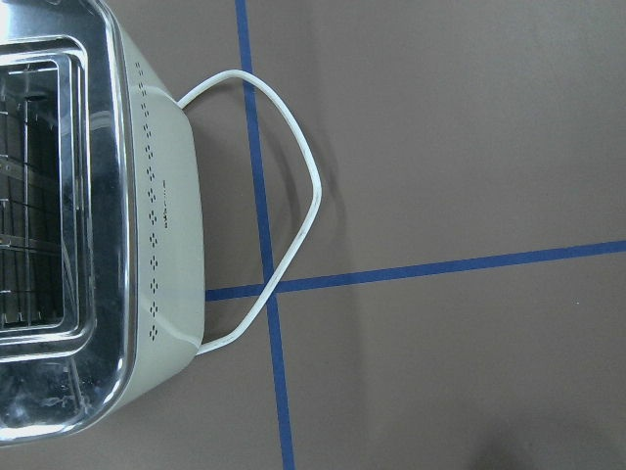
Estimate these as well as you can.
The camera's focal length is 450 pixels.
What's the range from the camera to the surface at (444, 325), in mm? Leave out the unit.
400
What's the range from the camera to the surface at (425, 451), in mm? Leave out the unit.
388
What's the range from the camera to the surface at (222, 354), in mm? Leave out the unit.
397
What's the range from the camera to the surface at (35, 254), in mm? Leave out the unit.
274
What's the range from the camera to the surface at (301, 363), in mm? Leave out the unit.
396
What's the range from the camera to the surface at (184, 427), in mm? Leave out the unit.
390
